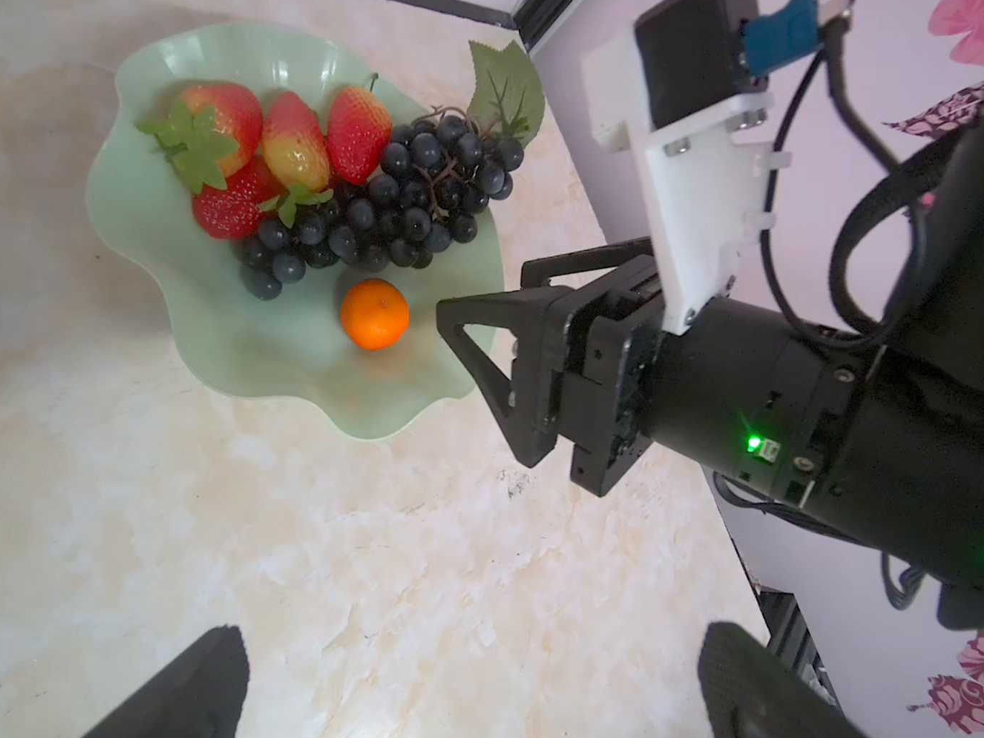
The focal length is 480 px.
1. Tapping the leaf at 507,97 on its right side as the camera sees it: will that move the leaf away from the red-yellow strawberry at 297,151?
no
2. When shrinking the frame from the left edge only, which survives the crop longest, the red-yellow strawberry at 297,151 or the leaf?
the leaf
